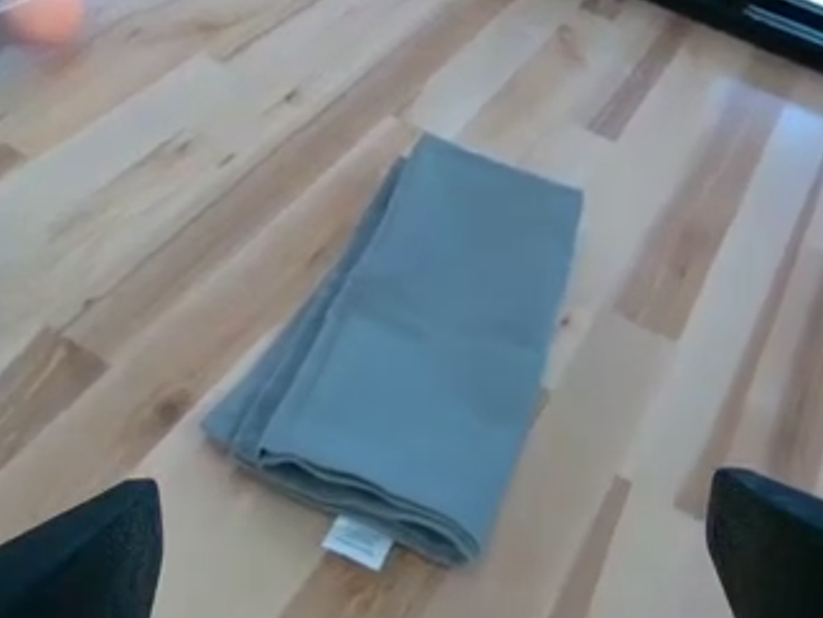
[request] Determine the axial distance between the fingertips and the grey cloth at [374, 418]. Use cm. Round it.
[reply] 23
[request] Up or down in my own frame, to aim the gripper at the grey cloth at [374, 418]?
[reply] down
